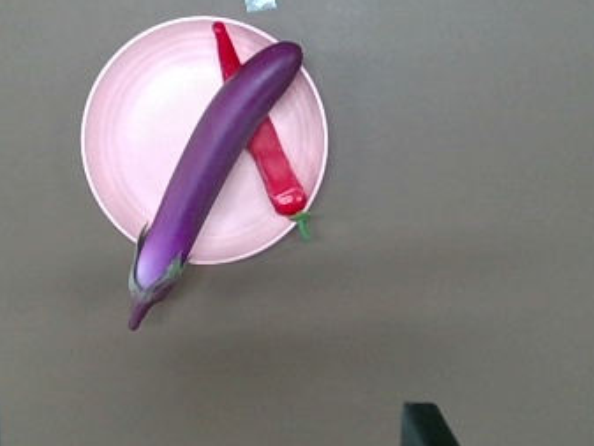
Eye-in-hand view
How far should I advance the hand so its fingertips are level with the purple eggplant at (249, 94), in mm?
Still 356mm.
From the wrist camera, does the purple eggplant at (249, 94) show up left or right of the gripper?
Looks like right.
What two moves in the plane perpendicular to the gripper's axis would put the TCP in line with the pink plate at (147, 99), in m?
The in-plane displacement from the gripper axis to the pink plate at (147, 99) amounts to 0.071m to the left and 0.076m up.
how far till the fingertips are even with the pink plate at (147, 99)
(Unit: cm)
The pink plate at (147, 99): 40.7cm.
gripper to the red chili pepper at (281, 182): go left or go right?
That's right.
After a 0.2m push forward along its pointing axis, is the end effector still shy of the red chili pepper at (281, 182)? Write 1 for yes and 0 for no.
1
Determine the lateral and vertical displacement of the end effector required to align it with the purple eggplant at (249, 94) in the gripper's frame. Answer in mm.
Move the gripper 13mm to the right and 80mm up.
